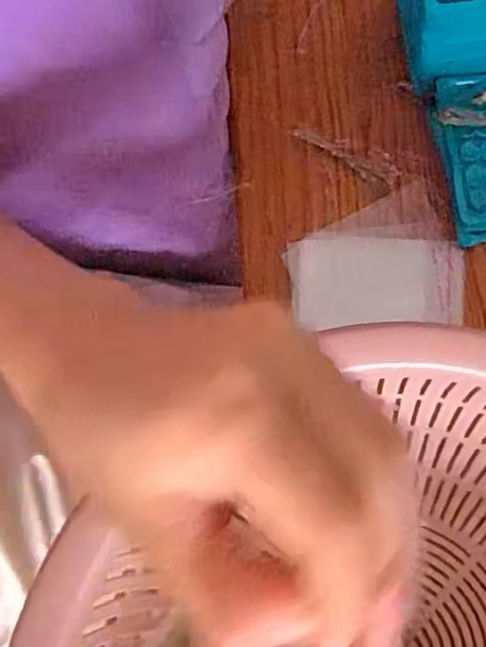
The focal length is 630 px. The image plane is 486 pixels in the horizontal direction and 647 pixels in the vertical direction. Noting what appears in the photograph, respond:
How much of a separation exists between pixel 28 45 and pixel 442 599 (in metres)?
0.328

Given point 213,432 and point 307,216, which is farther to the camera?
point 307,216

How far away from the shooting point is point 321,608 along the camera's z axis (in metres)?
0.142

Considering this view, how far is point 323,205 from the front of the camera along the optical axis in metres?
0.382

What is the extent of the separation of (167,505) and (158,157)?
0.764 feet

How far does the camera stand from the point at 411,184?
368 millimetres

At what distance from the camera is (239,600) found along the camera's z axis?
0.483ft

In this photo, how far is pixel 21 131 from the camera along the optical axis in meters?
0.313

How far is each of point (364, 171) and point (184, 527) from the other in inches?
10.98

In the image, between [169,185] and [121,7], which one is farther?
[169,185]

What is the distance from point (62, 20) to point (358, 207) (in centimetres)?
20.0

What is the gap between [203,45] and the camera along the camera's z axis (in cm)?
31.4

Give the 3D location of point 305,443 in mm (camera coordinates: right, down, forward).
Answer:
(14, 25, 136)

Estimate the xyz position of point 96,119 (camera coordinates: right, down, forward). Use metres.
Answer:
(-0.072, -0.102, 0.309)

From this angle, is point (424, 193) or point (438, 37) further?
point (424, 193)

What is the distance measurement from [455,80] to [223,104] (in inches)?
5.58

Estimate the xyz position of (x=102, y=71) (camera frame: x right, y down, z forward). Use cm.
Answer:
(-6.3, -11.4, 27.9)

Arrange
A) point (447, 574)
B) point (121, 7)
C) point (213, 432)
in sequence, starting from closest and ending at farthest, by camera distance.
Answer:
point (213, 432) < point (121, 7) < point (447, 574)

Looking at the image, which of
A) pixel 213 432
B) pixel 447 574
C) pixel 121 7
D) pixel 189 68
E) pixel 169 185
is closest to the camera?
pixel 213 432

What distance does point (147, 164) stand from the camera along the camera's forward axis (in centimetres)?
34.4

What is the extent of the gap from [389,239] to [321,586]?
263mm

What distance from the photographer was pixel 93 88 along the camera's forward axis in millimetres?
289

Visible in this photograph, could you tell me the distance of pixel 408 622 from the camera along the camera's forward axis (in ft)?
1.076
